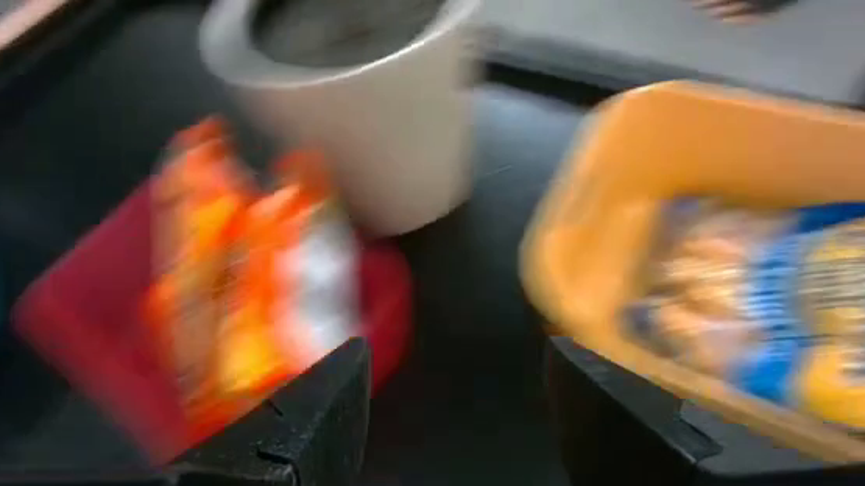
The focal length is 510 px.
Please find the distance between the blue-and-yellow noodle packet and the gripper's fingertips.
Estimated at 18.7 centimetres.
How far left or right of the fingertips is the yellow bin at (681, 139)?
From here, 12.8 centimetres to the right.
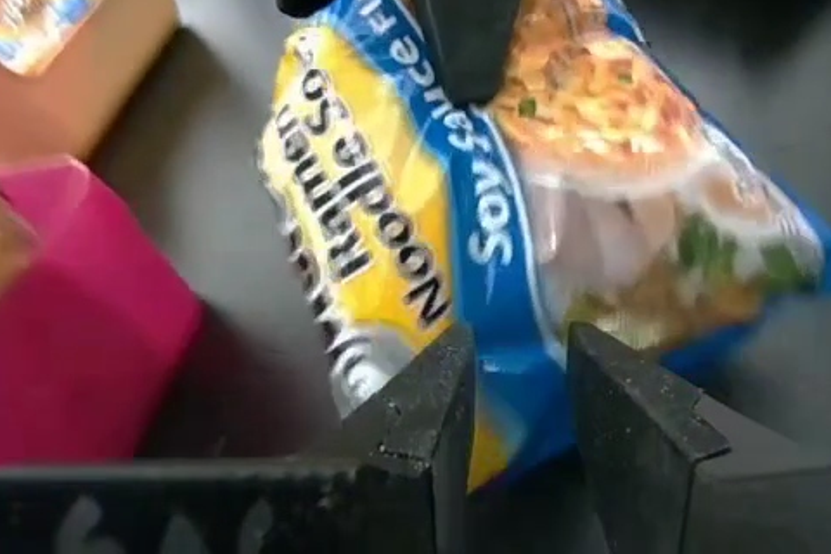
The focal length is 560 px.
Please find the distance between the blue-and-yellow packet at (560, 206) and the gripper's fingertips.
Estimated at 2.8 centimetres.
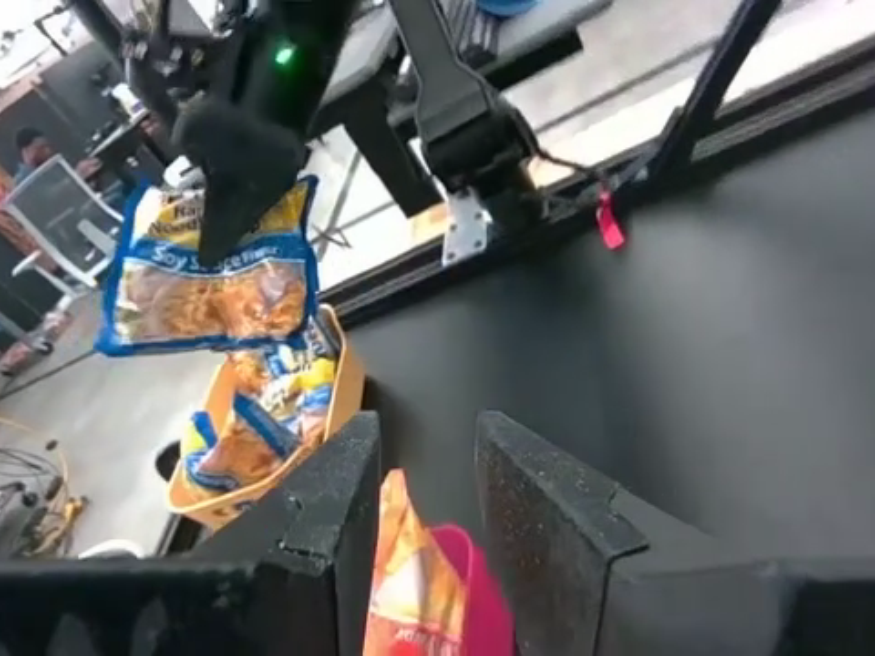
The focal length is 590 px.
Please find the distance between the blue-and-yellow packet at (181, 307) and the gripper's fingertips.
Estimated at 22.6 centimetres.
